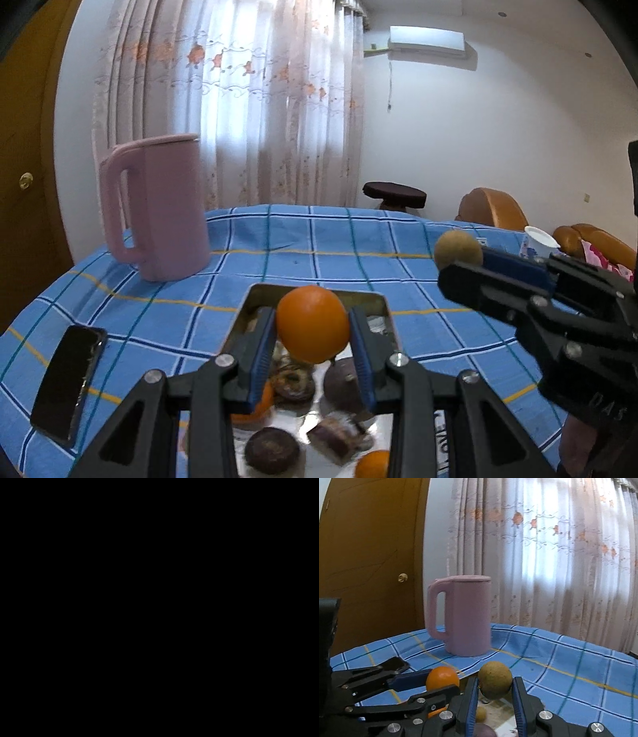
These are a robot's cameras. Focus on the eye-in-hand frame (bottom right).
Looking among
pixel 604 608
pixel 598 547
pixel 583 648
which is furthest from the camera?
pixel 604 608

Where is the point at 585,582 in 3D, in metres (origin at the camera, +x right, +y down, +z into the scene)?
(0.875, -0.243, 1.241)

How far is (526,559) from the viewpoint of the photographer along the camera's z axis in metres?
1.148

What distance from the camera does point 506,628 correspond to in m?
0.547

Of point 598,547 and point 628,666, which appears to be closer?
point 628,666

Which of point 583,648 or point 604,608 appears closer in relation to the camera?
point 583,648

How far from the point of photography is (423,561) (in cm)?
107.4

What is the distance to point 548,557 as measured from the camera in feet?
3.931

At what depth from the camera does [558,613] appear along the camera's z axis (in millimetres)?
1307

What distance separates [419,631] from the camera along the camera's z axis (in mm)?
559

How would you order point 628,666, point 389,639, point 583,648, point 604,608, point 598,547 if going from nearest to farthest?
point 628,666
point 583,648
point 389,639
point 598,547
point 604,608

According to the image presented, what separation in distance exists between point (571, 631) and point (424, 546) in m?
1.324

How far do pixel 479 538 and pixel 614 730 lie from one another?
1.094m

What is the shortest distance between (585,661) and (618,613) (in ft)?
5.879

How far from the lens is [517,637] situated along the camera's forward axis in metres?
0.500

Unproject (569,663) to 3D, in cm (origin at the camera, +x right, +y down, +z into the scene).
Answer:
(22.6, 13.2, 36.8)

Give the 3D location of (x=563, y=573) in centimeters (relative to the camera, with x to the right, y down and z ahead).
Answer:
(66.6, -29.6, 124.7)

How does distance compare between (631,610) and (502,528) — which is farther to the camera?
(631,610)

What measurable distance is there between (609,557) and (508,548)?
44.15 inches

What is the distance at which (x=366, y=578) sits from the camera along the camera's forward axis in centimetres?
92.5

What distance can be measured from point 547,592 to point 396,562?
3.562 feet

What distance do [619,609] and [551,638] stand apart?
5.850ft

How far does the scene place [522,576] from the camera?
114.8 centimetres
